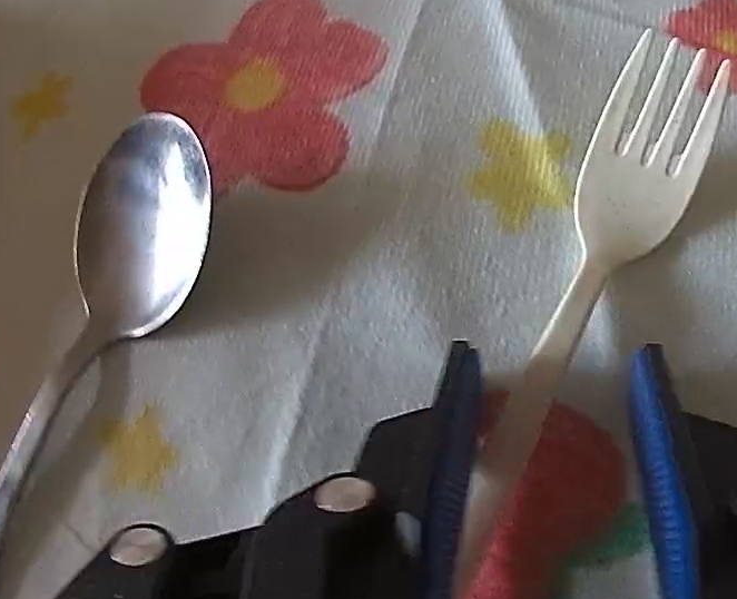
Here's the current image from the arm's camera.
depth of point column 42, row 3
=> Roughly 211 millimetres from the viewpoint.
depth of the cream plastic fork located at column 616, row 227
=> Roughly 133 millimetres from the viewpoint.
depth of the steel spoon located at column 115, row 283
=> Roughly 156 millimetres from the viewpoint.
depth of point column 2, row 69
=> Roughly 203 millimetres from the viewpoint.
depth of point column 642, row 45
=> Roughly 143 millimetres from the viewpoint.
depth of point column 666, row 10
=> Roughly 151 millimetres from the viewpoint.
